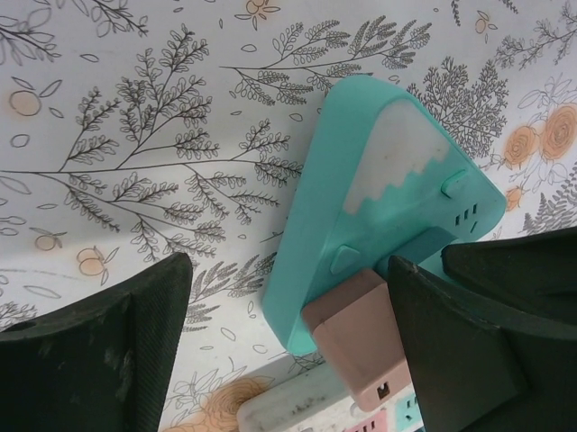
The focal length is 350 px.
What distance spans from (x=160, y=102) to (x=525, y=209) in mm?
268

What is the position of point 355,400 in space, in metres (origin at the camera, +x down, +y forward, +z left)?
(0.070, 0.133, -0.027)

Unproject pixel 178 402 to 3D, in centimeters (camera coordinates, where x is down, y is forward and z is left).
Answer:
(10.7, 20.0, 6.1)

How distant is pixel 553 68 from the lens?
22.7 cm

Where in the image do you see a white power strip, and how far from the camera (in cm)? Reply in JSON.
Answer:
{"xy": [297, 396], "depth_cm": 21.3}

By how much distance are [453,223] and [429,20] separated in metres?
0.10

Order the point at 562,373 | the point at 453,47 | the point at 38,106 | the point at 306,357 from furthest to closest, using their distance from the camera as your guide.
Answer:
the point at 306,357, the point at 453,47, the point at 38,106, the point at 562,373

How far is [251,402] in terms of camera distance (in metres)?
0.21

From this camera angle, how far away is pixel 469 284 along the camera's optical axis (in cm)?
13.8

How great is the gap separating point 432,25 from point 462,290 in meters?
0.15

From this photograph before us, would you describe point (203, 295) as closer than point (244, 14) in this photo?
No

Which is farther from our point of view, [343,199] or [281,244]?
[281,244]

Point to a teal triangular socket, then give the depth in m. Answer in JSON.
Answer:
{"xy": [389, 179], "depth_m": 0.143}

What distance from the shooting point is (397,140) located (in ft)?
0.45

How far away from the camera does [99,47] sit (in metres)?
0.13

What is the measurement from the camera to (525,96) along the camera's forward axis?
0.23 metres

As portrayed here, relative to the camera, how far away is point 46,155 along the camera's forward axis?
0.440 feet

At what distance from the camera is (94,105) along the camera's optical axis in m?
0.14

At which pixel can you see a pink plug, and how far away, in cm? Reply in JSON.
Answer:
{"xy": [361, 338], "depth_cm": 14.2}

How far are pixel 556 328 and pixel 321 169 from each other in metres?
0.10
